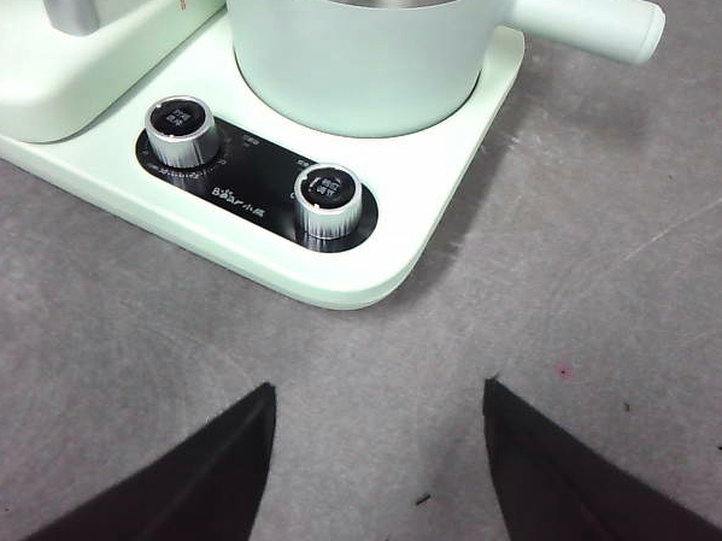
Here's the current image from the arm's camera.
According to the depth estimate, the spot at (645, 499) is 7.4 cm from the camera.
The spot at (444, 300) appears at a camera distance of 32.1 cm.
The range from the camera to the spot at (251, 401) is 11.0 cm.
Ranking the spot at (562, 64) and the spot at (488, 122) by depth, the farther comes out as the spot at (562, 64).
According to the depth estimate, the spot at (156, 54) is 31.7 cm from the camera.
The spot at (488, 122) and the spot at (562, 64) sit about 16.2 cm from each other.
